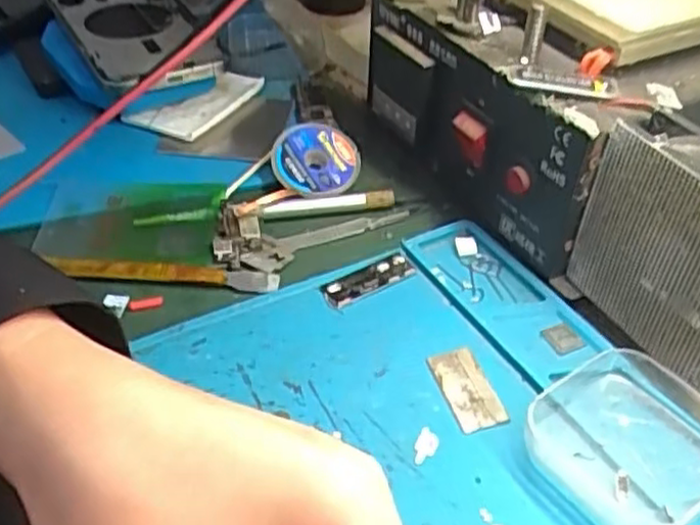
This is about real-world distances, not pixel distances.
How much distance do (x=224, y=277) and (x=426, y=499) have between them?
0.138 m

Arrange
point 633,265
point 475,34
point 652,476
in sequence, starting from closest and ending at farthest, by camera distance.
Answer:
point 652,476 → point 633,265 → point 475,34

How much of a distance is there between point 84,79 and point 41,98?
45mm

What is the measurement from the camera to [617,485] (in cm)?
25.4

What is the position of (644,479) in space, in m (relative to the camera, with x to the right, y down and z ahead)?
(0.103, 0.076, 0.258)

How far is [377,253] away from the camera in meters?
0.351

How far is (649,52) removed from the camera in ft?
1.009

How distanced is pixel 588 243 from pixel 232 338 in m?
0.155

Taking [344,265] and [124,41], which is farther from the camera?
[124,41]

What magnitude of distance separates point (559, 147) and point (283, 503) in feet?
0.613

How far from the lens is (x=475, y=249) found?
1.161ft

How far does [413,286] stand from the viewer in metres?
0.336

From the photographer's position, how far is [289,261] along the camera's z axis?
35.0 cm

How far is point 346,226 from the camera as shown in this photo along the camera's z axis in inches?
14.45

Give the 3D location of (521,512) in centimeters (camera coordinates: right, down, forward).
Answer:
(5.8, 8.5, 25.2)

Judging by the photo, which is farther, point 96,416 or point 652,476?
point 652,476

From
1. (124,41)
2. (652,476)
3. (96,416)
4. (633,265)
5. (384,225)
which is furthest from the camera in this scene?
(124,41)

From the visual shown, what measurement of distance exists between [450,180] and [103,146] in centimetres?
18.7

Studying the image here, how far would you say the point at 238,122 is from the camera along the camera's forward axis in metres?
0.433

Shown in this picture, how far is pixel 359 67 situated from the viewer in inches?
18.65

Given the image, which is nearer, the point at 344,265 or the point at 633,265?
the point at 633,265

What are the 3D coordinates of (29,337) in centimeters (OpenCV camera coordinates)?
(-8.2, 1.9, 19.4)

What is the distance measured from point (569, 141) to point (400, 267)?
0.315 feet
